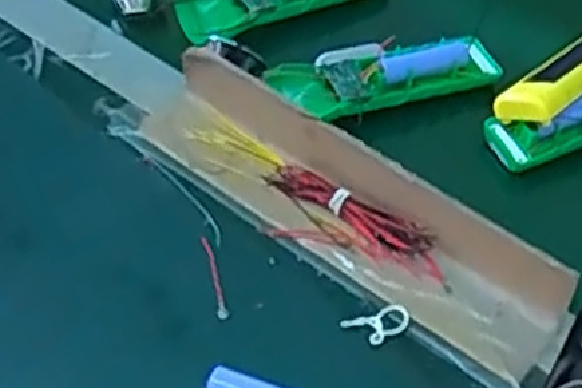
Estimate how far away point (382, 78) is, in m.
0.63
